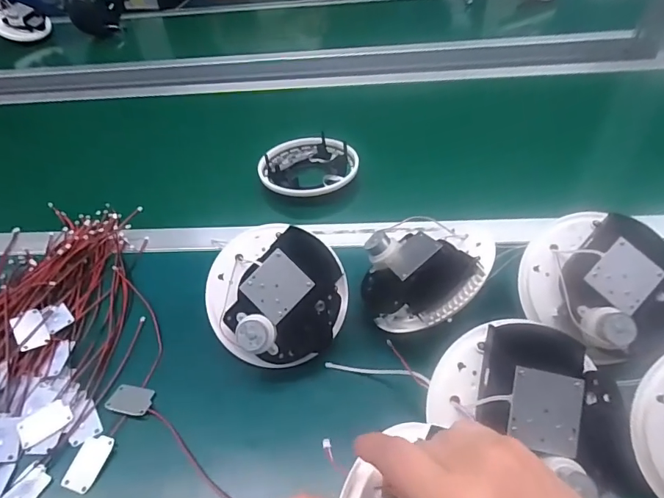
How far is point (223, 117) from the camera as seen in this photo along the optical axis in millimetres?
1150

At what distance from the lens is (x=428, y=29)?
4.993 ft

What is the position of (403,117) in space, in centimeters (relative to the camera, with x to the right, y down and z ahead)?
(19.5, -35.8, 119.4)

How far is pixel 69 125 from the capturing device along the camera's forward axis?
3.486 feet

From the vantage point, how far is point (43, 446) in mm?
351

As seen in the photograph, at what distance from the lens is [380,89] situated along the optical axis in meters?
1.174

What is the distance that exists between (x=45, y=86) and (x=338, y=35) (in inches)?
41.28

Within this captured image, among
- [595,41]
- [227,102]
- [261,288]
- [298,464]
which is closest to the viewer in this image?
[298,464]

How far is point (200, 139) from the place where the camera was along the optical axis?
3.746 ft

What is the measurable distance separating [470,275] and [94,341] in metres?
0.354

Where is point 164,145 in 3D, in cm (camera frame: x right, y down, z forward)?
(-42.7, -26.3, 111.1)

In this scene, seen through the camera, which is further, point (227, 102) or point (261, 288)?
point (227, 102)

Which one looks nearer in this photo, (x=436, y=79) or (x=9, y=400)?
(x=9, y=400)

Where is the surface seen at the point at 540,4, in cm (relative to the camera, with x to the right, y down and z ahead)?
(52.1, -61.1, 109.5)

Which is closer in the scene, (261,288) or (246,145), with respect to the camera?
(261,288)

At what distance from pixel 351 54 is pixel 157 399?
101.5 centimetres

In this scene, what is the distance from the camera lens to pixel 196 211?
1196 millimetres

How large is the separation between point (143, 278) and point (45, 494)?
0.214 meters

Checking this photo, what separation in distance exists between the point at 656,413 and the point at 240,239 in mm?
339

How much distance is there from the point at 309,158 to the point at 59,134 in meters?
0.815

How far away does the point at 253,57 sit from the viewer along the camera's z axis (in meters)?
1.133

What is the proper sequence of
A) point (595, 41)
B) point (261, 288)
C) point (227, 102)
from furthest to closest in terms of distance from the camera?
1. point (227, 102)
2. point (595, 41)
3. point (261, 288)

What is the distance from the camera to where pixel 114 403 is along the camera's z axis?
37.3 cm
